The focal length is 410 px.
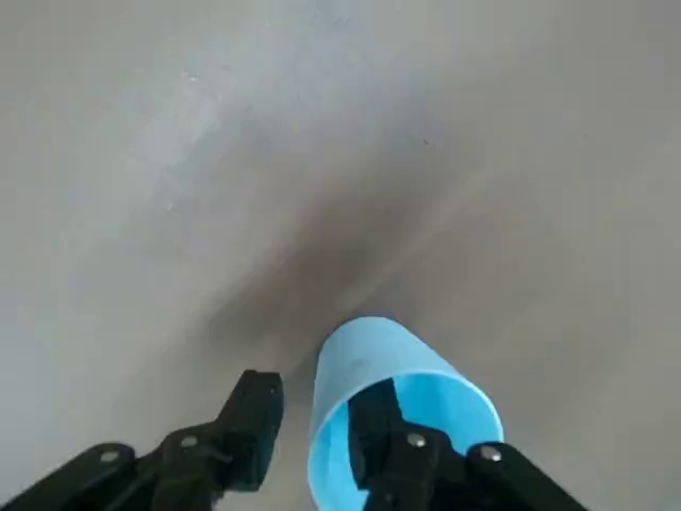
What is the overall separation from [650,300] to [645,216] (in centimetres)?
5.4

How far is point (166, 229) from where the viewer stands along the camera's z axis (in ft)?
0.656

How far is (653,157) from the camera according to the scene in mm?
230

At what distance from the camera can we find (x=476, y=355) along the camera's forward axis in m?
0.243

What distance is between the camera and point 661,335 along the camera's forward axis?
260 millimetres

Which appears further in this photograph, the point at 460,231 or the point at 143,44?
the point at 460,231

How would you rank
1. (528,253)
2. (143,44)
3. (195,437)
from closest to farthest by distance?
(195,437)
(143,44)
(528,253)

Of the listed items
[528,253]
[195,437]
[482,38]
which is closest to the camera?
[195,437]

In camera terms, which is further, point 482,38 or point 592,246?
point 592,246

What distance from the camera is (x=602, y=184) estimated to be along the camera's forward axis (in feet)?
0.753

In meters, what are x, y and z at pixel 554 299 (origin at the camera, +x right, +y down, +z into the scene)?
(0.125, 0.024, 0.242)

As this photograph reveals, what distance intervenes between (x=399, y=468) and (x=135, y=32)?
200 mm

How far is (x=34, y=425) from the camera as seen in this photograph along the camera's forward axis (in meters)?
0.213

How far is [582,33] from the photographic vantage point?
0.683 ft

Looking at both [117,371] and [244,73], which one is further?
[117,371]

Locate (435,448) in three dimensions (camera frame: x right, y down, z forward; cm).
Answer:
(2.2, 4.5, 9.8)

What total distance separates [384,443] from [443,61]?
0.178 m

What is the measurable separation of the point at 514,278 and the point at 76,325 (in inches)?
9.23

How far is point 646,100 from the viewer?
0.727ft

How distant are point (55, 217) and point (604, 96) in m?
0.284

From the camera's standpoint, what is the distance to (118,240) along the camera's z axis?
7.78 inches

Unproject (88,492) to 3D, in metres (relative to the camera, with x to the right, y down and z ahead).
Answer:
(-0.052, 0.047, 0.082)

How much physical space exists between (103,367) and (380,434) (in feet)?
0.560
